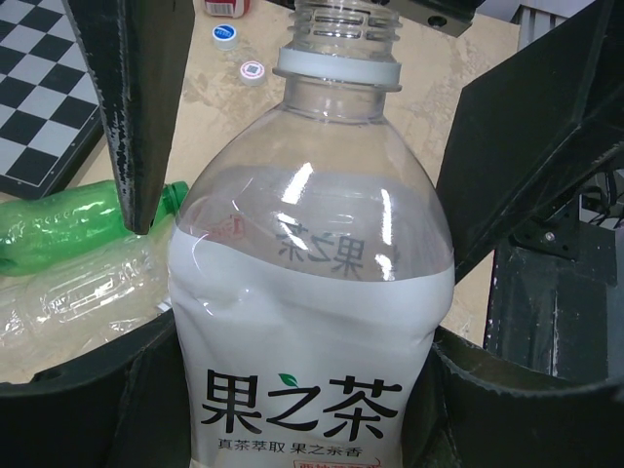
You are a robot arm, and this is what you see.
**Question:** If you cut the photo vertically between the green bottle at pixel (46, 231) and the white bottle cap at pixel (224, 33), would the white bottle cap at pixel (224, 33) be on the left-hand piece?
**Answer:** No

**Question:** If the chessboard at pixel (51, 124) must end up exactly halfway across the photo, which way does it travel, left or right?
**Answer:** Right

**Question:** If I want a cropped picture showing the green bottle at pixel (46, 231) without the white bottle cap at pixel (224, 33), should I cut from the right or left side?
**Answer:** Right

**Question:** Is the sign of range_to(the white bottle cap at pixel (224, 33)) minus range_to(the green bottle at pixel (46, 231)) positive or negative?
**Answer:** Positive

**Question:** Ranking the objects by how close they appear to the image's bottom edge, closest first, does the green bottle at pixel (46, 231) rank above the white bottle cap at pixel (224, 33)?
**Answer:** Yes

**Question:** On which side should I place a label so it sits over the chessboard at pixel (51, 124), left or right?
**Answer:** Left

